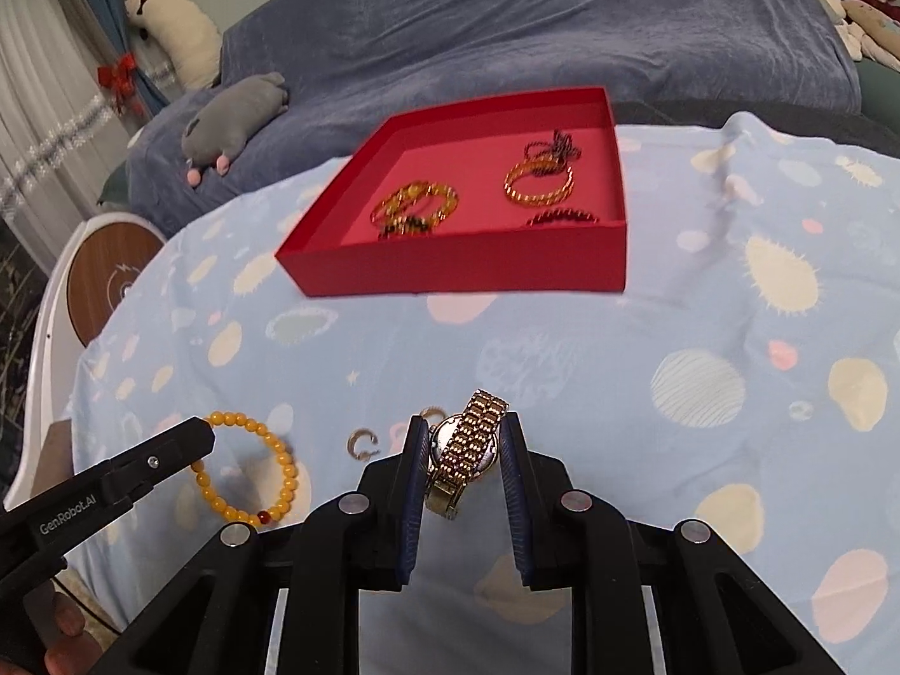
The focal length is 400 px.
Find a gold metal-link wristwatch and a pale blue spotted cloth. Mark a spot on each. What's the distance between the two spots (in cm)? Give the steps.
Gold metal-link wristwatch: at (464, 450), depth: about 12.5 cm
Pale blue spotted cloth: at (775, 379), depth: about 15.4 cm
Offset across the image: about 15.8 cm
Depth offset = 15.4 - 12.5 = 2.9 cm
Total distance = sqrt(offset across the image^2 + depth offset^2) = sqrt(15.8^2 + 2.9^2) = 16.1 cm
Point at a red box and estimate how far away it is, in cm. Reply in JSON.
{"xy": [464, 146], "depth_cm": 39.8}
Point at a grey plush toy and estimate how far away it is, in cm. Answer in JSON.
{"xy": [217, 135], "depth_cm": 90.9}
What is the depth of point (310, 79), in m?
1.133
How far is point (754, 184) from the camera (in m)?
0.237
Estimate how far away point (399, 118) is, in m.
0.399
